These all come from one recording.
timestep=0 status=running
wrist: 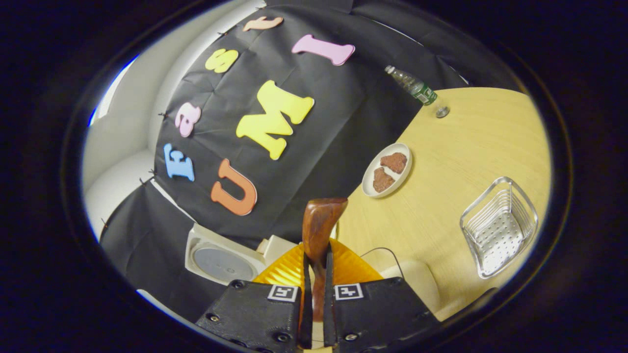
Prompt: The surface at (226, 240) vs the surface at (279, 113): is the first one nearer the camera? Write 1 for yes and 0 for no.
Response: 1

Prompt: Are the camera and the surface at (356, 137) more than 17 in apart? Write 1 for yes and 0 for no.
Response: 1

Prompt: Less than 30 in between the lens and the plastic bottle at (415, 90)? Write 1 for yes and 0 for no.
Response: 1

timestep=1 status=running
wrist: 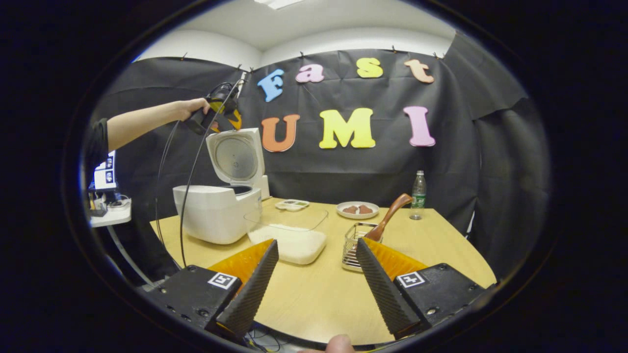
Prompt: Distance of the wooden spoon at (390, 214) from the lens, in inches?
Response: 12.7 in

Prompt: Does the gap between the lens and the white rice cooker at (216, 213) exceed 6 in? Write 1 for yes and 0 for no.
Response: 1

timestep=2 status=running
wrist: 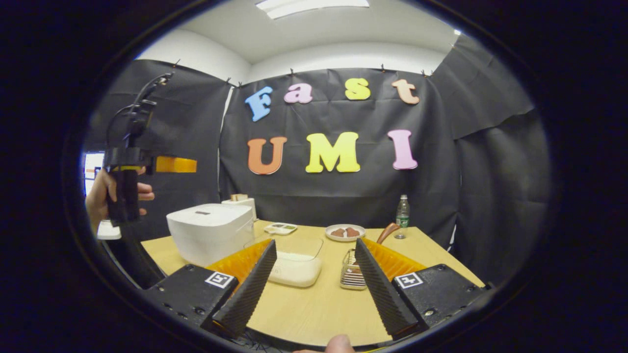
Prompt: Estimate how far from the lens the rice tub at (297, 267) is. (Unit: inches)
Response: 12.3 in

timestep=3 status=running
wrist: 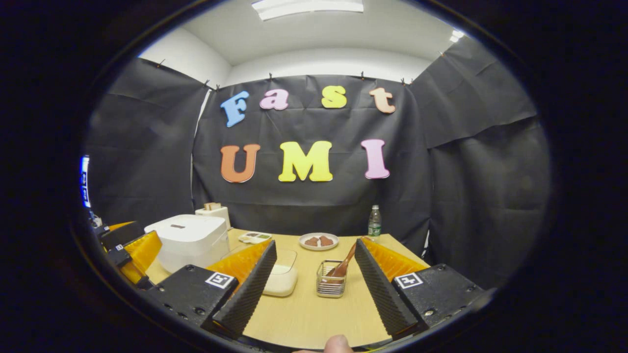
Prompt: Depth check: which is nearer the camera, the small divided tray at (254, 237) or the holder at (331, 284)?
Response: The holder

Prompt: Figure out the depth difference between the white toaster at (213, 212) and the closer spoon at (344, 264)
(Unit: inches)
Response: 14.8 in

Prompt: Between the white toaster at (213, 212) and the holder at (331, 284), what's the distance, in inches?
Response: 30.0 in

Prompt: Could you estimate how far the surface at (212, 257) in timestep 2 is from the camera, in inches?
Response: 11.7 in

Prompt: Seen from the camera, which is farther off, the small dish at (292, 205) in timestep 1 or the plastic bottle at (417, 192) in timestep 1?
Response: The small dish

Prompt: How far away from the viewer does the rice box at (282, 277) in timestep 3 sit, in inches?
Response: 12.2 in

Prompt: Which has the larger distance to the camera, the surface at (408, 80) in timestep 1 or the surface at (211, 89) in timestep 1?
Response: The surface at (211, 89) in timestep 1

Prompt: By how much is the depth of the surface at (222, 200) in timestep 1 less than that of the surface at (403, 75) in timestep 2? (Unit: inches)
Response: 22.8 in

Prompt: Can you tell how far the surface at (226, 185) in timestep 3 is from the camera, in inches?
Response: 40.1 in

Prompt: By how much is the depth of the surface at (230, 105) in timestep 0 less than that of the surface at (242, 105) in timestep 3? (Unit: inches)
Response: 16.5 in

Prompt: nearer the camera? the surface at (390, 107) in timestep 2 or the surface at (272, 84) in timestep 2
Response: The surface at (390, 107) in timestep 2

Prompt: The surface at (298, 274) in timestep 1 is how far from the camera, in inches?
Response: 10.9 in

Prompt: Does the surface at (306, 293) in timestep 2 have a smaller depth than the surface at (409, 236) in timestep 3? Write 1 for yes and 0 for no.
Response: 1

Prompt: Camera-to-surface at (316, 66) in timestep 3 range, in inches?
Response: 47.5 in

